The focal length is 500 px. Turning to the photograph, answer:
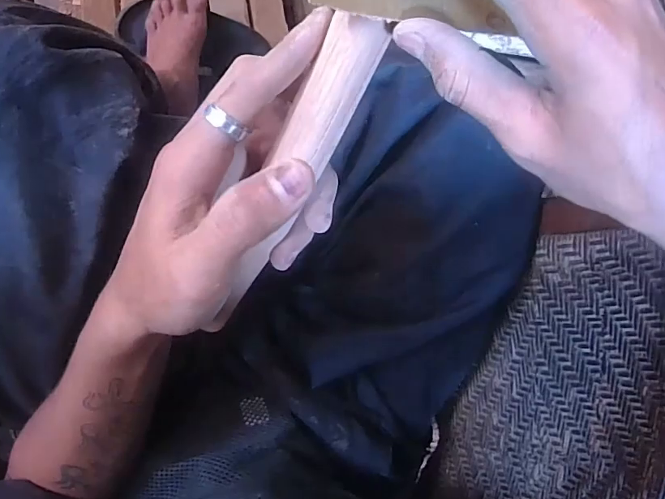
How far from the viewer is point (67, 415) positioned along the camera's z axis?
0.26 metres

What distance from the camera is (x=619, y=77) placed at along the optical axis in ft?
0.40

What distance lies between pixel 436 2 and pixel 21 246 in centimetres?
24.5

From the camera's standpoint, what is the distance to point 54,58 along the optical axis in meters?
0.22

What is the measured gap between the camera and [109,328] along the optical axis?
0.23 m

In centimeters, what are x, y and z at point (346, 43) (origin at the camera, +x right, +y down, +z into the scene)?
(0.7, -7.9, 18.3)

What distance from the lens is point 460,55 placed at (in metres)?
0.16

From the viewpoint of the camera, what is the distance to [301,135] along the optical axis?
0.20 metres

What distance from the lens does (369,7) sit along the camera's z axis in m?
0.17

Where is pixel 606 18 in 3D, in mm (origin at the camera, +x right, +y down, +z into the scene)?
(83, -60, 117)

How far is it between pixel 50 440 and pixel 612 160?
0.34 m

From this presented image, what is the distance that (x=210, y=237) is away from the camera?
180 millimetres

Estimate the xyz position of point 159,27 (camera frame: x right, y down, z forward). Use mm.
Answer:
(-259, -335, 671)

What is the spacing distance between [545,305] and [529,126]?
0.852 ft

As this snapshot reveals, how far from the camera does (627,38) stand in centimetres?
11.9
